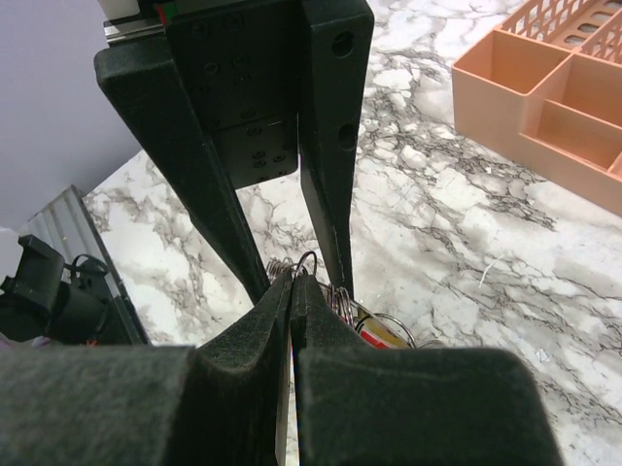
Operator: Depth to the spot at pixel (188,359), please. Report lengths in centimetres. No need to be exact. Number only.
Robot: 3
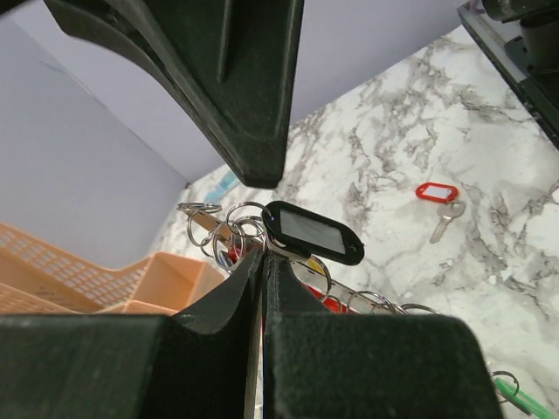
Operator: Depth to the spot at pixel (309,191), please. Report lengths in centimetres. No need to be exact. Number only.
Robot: 52
